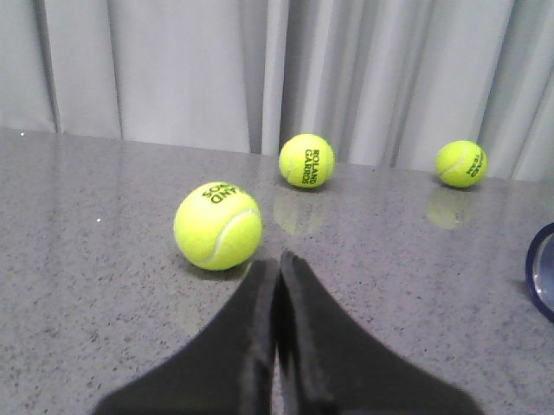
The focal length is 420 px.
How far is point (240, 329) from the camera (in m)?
0.080
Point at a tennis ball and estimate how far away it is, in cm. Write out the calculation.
Position in the image: (218, 220)
Edges: (218, 182), (218, 270)
Size in the image = 270 - 182 = 88 px
Actual size ≈ 6.7 cm
Distance from the camera = focal length · actual size / size in the image = 420 · 6.7 / 88 = 32.0 cm
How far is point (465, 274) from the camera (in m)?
0.375
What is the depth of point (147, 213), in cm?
42.5
